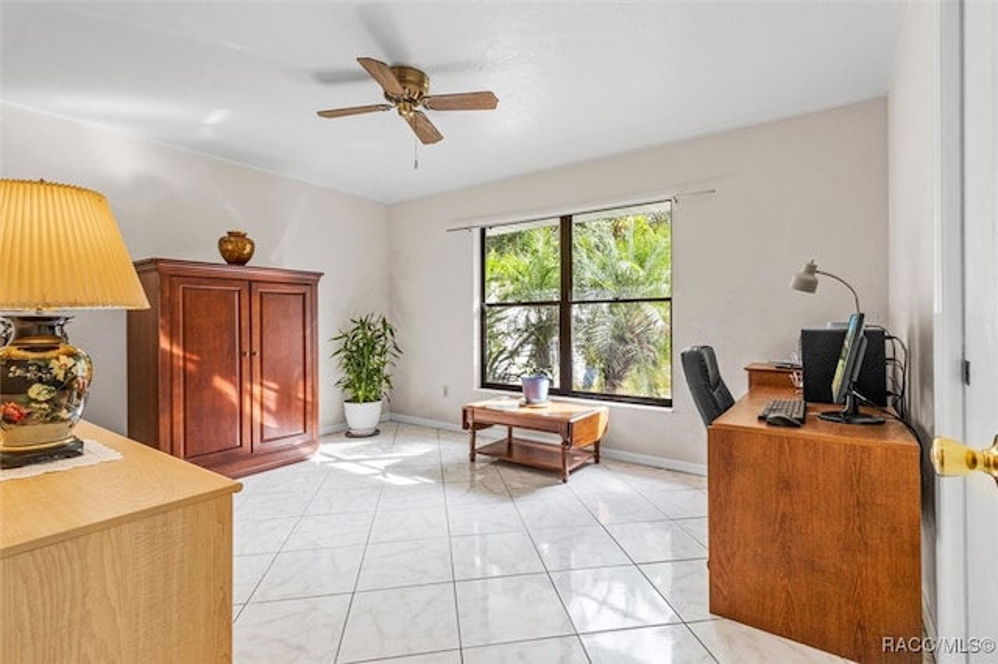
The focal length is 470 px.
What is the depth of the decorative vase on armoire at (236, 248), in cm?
351.6
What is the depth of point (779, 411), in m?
1.939
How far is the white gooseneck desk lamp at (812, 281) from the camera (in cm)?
248.6
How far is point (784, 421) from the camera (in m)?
1.735
